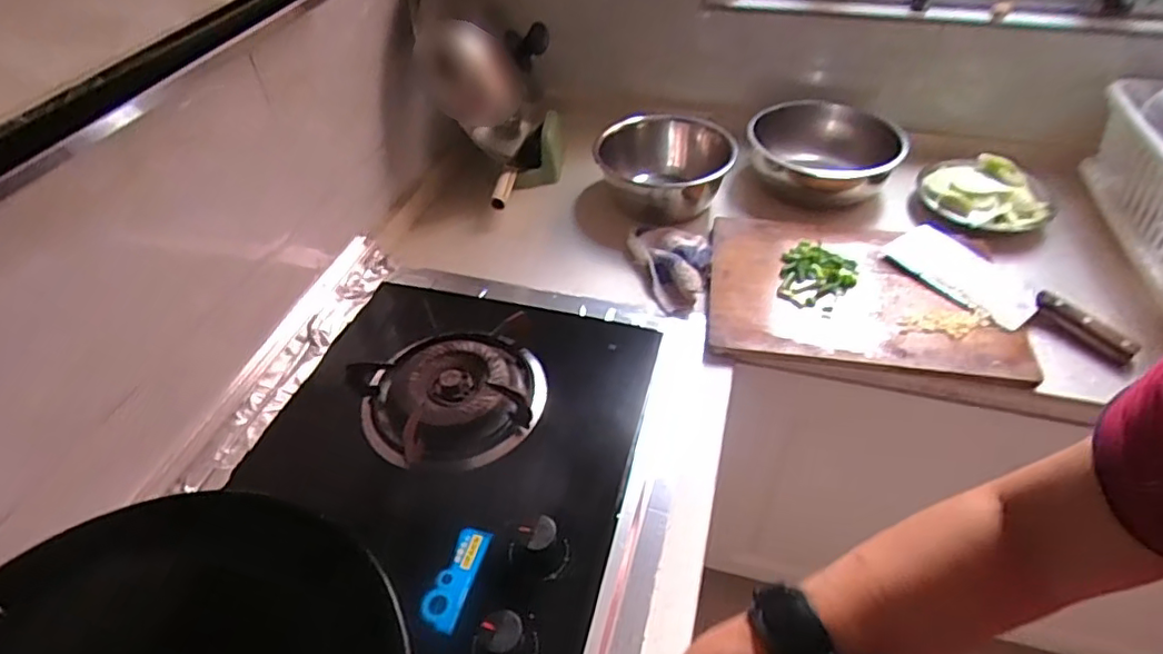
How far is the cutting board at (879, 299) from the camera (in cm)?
85.9
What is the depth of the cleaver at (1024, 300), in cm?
82.4
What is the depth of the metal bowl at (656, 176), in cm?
101.6
